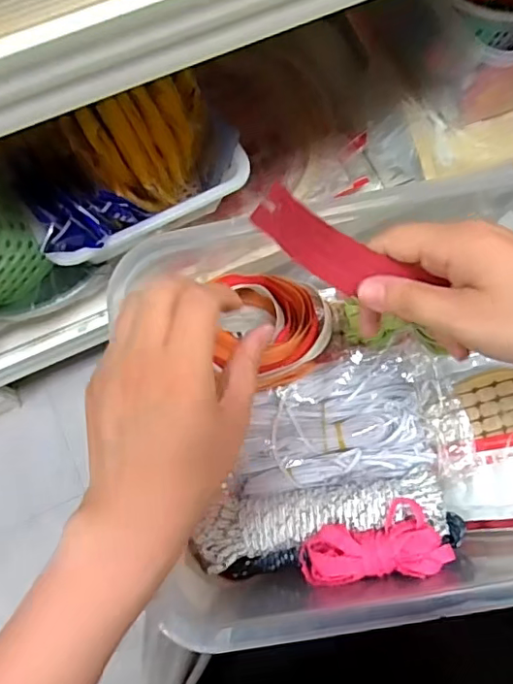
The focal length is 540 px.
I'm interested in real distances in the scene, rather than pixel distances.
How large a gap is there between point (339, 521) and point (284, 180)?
537 millimetres

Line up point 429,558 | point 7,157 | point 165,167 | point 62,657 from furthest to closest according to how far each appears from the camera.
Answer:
point 165,167 → point 7,157 → point 429,558 → point 62,657

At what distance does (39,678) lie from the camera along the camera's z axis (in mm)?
232

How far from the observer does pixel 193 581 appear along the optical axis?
1.123ft

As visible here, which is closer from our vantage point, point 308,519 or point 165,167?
point 308,519

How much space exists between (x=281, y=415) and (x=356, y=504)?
0.257ft

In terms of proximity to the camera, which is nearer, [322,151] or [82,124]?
[82,124]

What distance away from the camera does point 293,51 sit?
812 mm

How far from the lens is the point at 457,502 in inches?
14.86

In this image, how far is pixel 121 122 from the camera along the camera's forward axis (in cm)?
61.6

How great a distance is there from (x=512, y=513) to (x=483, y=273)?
21.5 centimetres

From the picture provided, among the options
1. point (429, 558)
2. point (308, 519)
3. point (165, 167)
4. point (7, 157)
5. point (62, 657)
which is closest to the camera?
point (62, 657)

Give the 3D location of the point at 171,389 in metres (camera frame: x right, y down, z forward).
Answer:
(-0.037, 0.020, 0.233)

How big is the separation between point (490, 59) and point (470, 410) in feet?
1.65

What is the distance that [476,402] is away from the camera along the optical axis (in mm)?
378

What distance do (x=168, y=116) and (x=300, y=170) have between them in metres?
0.21

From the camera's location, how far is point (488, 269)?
230 millimetres

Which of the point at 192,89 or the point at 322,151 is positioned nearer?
the point at 192,89

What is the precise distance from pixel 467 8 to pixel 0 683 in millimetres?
758

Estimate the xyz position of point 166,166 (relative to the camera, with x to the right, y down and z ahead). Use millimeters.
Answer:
(-106, -207, 636)

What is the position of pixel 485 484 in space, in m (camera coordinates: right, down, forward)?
(0.157, 0.098, 0.370)

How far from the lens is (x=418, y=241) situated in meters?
0.25

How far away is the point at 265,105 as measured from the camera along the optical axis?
788mm
